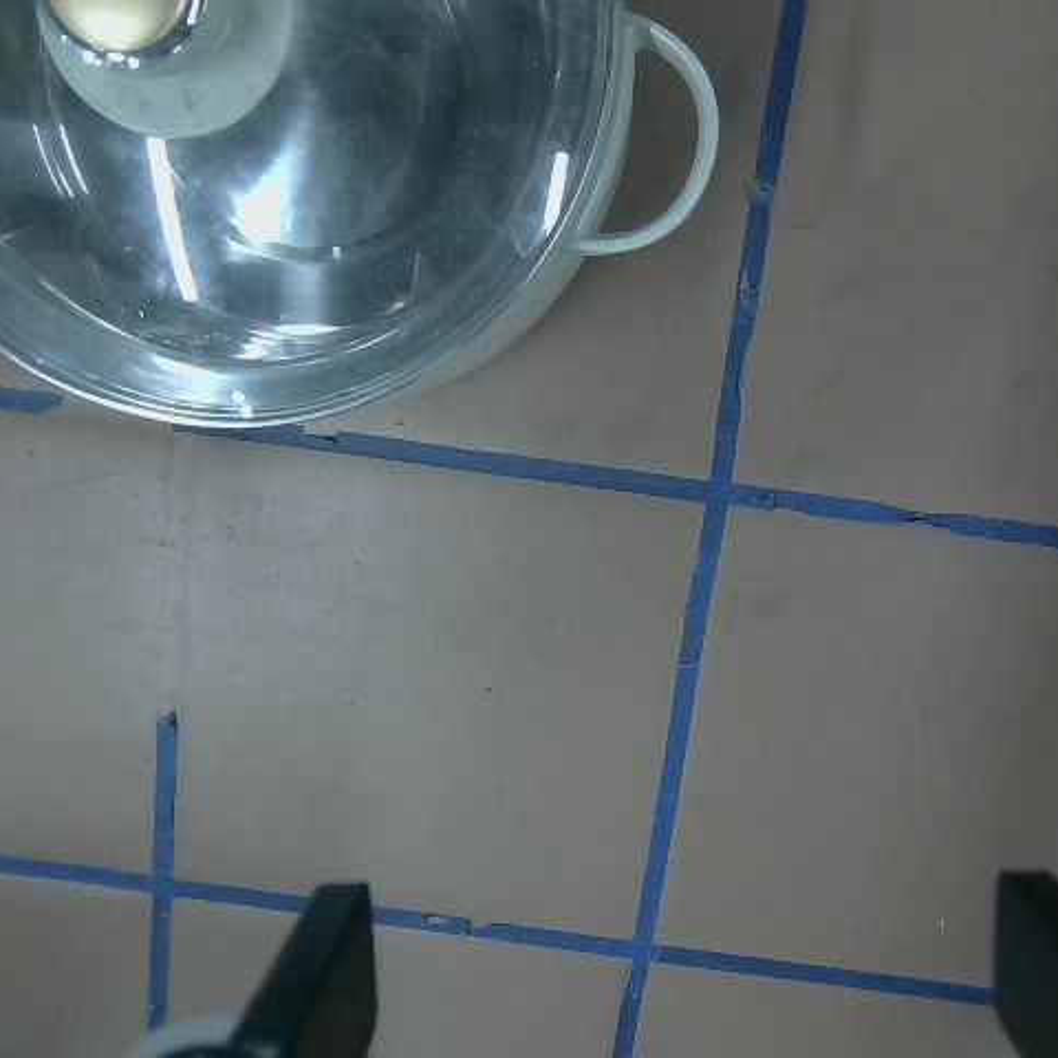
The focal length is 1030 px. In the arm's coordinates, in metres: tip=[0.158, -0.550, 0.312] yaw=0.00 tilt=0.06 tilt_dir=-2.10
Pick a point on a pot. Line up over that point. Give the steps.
Pot: at (325, 241)
Going straight down, the gripper lands at: (649, 544)
Gap right in the image ≈ -0.125 m
Gap up in the image ≈ 0.132 m
Image right, in the arm's axes = (cos(yaw), sin(yaw)) = (cos(0.00), sin(0.00)) = (1.000, 0.000)
Image up, in the arm's axes = (-sin(yaw), cos(yaw)) = (0.000, 1.000)
Move = gap right · image right + gap up · image up = -0.125 · (1.000, 0.000) + 0.132 · (0.000, 1.000) = (-0.125, 0.132) m
Target = tip + move = (0.158, -0.550) + (-0.125, 0.132) = (0.033, -0.418) m
Length of the move = √((-0.125)² + 0.132²) = 0.182 m
Lined up before the move (within 0.02 m)? 0.182 ≥ 0.02, so no
